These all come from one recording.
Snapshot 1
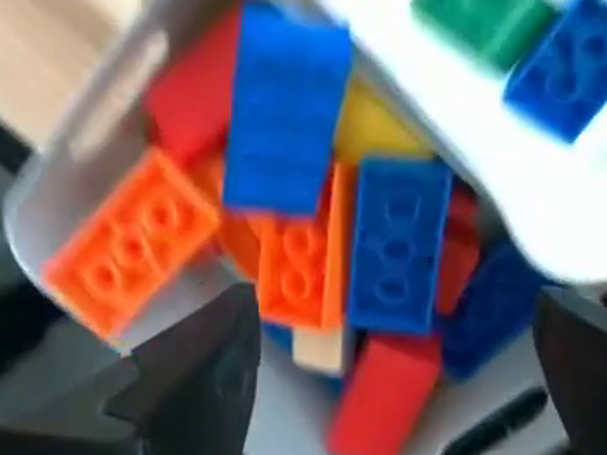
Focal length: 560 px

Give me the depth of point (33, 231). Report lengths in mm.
216 mm
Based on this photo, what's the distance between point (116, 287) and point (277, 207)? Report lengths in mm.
69 mm
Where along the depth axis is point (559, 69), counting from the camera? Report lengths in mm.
197 mm
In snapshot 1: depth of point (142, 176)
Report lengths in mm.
203 mm
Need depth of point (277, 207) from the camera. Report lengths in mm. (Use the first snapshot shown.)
189 mm
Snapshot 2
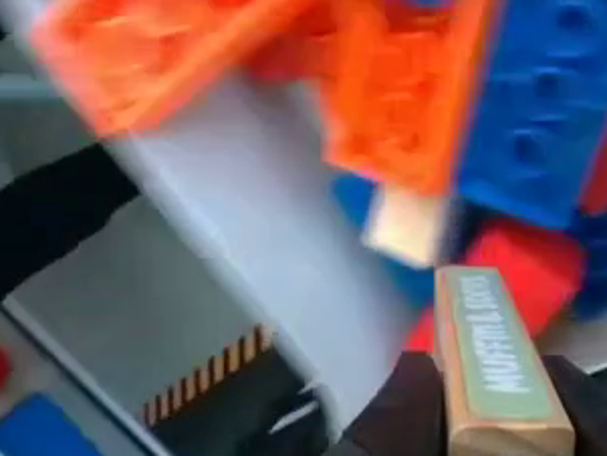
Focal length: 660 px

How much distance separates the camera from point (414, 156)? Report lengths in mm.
177 mm
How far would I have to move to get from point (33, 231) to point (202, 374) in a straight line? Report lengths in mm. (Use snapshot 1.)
165 mm
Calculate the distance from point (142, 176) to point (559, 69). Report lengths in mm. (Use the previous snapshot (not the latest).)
156 mm
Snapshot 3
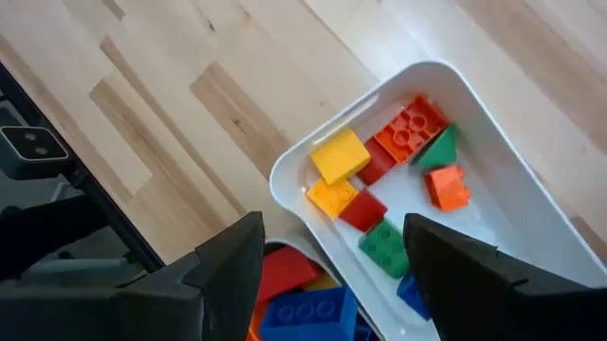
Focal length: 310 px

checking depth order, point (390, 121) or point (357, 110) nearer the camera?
point (357, 110)
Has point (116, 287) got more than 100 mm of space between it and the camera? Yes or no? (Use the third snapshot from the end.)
yes
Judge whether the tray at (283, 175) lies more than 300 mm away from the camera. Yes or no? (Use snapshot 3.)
no
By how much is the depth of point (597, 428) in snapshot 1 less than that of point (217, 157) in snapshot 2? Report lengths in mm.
120 mm
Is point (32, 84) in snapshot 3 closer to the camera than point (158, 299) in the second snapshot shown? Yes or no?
yes
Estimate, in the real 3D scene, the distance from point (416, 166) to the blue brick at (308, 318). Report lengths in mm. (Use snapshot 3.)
146 mm
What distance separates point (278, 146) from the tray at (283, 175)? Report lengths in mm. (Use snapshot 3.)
73 mm
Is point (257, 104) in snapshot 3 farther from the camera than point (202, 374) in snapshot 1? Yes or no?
yes
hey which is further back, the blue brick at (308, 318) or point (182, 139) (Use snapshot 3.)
point (182, 139)
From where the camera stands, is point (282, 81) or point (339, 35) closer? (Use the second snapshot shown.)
point (339, 35)
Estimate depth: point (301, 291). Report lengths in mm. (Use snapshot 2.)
201 mm
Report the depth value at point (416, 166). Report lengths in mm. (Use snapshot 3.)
257 mm
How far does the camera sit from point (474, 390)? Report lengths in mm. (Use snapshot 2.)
83 mm
